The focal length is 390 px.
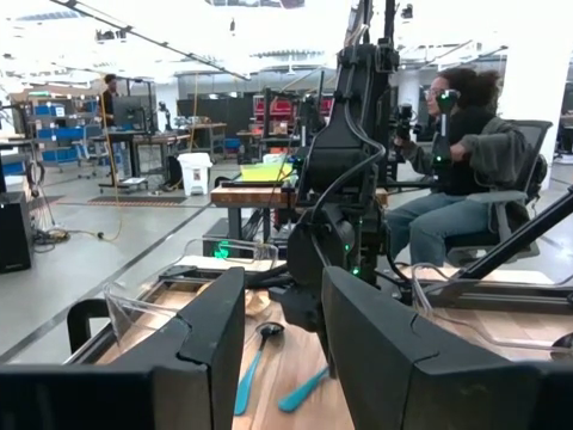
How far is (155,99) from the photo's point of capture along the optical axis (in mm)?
5437

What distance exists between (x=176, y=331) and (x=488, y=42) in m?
5.954

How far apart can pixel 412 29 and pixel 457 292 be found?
5047mm

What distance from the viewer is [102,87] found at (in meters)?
5.176

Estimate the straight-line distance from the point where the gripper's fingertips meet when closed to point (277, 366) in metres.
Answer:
0.440

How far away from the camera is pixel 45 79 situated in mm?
5088

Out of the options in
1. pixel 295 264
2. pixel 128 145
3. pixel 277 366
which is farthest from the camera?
pixel 128 145

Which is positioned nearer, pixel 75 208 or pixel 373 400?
pixel 373 400

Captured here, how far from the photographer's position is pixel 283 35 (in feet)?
17.135

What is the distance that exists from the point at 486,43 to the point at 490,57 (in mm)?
225

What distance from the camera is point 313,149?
464mm

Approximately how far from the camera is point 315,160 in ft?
1.486

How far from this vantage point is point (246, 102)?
5437 mm

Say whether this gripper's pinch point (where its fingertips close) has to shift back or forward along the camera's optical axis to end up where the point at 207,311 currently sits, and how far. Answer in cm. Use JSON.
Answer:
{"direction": "back", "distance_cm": 3.5}

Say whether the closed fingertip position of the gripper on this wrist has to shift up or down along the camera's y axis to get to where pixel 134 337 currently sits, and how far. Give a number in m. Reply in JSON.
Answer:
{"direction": "down", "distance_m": 0.157}

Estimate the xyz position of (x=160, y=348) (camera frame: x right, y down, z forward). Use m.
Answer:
(-0.020, 0.021, 0.060)

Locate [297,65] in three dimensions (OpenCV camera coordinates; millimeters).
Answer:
(144, -2068, 5373)

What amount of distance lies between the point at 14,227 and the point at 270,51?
384.4 cm

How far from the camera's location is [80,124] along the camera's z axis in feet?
17.765

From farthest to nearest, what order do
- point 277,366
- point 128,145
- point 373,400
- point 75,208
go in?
point 128,145 > point 75,208 > point 277,366 > point 373,400

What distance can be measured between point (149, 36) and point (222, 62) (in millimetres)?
1026

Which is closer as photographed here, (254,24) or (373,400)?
(373,400)

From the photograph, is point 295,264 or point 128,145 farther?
point 128,145

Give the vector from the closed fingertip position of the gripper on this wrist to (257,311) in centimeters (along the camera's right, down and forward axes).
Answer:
(-5.0, 14.1, 53.3)

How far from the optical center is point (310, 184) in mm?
453

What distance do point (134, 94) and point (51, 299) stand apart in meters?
3.685

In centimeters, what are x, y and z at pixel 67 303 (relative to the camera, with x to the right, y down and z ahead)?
(-144.6, 58.8, 241.4)
